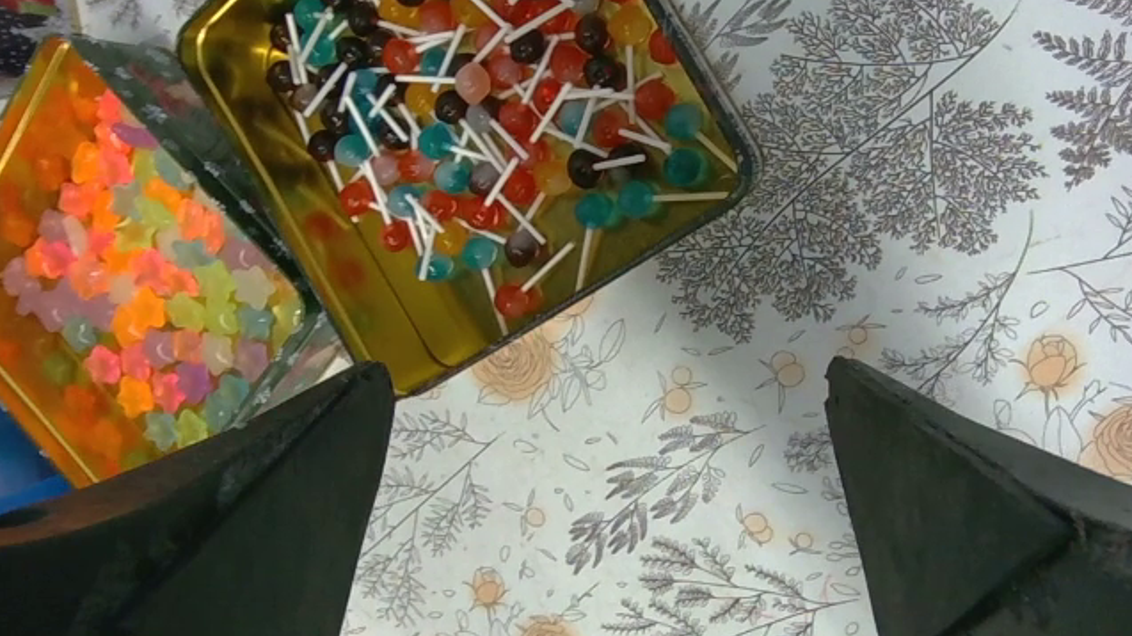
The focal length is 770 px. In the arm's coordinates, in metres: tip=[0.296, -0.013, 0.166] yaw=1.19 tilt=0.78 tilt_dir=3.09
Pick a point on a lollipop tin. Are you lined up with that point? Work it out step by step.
Lollipop tin: at (382, 315)
Spot straight below the gripper: (737, 271)
Offset right in the image ≈ -0.137 m
Offset up in the image ≈ -0.018 m
Image right, in the arm's axes = (cos(yaw), sin(yaw)) = (cos(1.19), sin(1.19)) = (0.372, 0.928)
Image up, in the arm's axes = (-sin(yaw), cos(yaw)) = (-0.928, 0.372)
Move = offset right * image right + offset up * image up = -0.137 * (0.372, 0.928) + (-0.018) * (-0.928, 0.372) = (-0.034, -0.134) m
New position = tip + move = (0.296, -0.013) + (-0.034, -0.134) = (0.262, -0.147) m
Distance to move = sqrt((-0.034)^2 + (-0.134)^2) = 0.138 m
Lined up (within 0.02 m)? 0.138 >= 0.02, so no
